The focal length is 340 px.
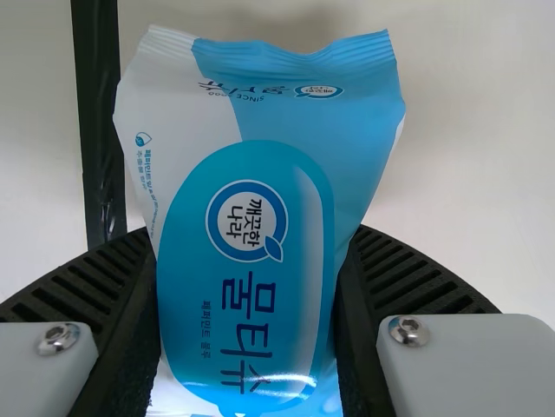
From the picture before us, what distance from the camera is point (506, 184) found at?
162 millimetres

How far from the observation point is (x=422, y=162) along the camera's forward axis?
0.158 m

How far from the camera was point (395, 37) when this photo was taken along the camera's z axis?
14.7 cm

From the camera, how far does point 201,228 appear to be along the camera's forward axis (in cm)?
8.4

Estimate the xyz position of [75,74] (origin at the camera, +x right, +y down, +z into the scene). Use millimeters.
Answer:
(-86, -57, 143)

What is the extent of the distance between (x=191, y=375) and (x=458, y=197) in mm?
140

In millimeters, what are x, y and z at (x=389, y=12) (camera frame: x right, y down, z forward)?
(48, -84, 144)

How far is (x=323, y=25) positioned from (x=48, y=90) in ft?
0.397

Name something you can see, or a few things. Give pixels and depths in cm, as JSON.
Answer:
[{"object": "pack", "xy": [251, 294], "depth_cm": 8.4}]

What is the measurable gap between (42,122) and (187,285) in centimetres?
11.5

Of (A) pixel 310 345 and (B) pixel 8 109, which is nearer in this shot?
(A) pixel 310 345

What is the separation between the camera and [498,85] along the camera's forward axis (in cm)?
15.3

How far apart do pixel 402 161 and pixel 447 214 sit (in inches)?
1.37

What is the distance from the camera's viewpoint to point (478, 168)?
0.525 feet

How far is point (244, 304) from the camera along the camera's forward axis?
8.5cm

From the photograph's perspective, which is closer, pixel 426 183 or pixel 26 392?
pixel 26 392

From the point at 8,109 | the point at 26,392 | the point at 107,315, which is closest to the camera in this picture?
the point at 26,392

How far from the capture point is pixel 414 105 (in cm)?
15.3
